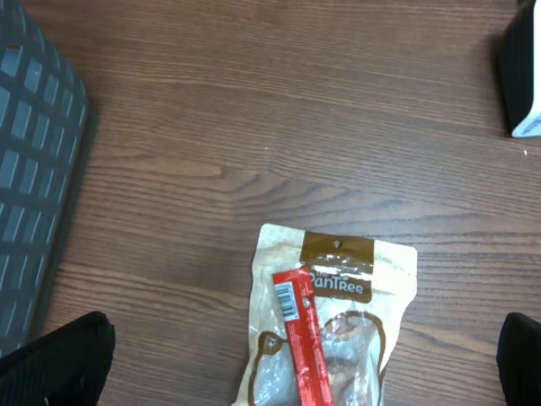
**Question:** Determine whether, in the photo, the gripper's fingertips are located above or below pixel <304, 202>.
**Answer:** Below.

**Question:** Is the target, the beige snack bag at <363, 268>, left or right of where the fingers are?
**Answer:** right

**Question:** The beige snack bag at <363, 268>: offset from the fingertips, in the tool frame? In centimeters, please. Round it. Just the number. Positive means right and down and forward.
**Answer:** 6, 14, 21

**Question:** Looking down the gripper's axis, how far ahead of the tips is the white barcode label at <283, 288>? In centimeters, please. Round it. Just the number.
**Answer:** 19

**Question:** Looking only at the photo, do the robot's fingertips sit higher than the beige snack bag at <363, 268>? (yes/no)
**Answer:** No.

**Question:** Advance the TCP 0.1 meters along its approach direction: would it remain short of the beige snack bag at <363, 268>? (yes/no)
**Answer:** Yes.

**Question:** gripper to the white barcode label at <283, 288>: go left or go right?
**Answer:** left

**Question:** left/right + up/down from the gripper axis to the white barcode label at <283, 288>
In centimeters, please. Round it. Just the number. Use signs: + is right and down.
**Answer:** -2, 14

